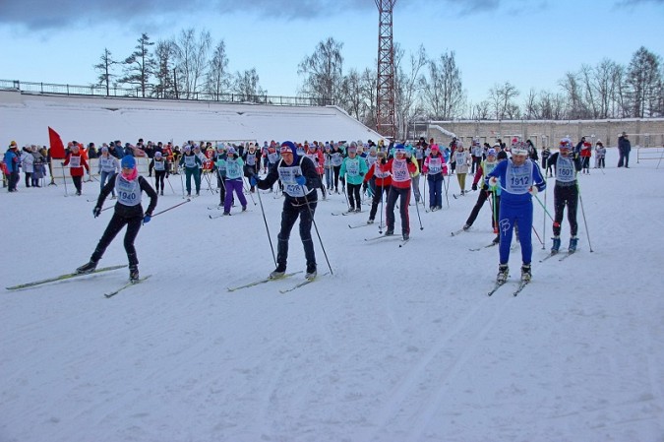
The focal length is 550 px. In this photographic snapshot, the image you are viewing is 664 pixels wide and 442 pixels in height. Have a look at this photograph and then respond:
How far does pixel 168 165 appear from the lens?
24.2 m

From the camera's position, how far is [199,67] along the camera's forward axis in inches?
2394

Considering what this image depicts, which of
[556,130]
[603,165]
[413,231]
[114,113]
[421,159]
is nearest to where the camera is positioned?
[413,231]

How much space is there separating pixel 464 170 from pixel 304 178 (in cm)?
1255

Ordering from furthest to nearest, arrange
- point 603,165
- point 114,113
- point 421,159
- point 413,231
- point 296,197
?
point 114,113
point 603,165
point 421,159
point 413,231
point 296,197

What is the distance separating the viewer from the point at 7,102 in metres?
35.6

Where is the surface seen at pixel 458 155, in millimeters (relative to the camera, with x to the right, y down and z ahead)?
(4454, -2313, 19156)

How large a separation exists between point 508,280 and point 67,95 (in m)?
40.0

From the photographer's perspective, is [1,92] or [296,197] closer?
[296,197]

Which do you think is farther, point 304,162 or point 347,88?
point 347,88

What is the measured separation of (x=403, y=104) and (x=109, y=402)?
67.4 metres

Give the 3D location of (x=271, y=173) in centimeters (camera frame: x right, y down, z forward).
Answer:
(-94, -73, 844)

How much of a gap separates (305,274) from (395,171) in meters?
3.90

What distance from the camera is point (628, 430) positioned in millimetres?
3582

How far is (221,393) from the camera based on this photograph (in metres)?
4.27

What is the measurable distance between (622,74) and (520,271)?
276 feet

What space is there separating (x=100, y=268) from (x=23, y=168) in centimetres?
1681

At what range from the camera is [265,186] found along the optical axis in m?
8.36

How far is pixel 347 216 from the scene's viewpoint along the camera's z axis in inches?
589

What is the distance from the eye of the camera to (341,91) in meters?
68.5

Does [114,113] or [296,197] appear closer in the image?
[296,197]

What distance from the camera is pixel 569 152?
940 centimetres

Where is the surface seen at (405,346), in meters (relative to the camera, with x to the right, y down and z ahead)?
(0.70, 1.19, 5.18)
